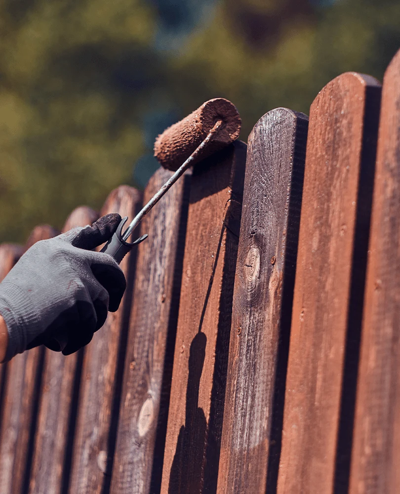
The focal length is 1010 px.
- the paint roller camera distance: 1.3 m.
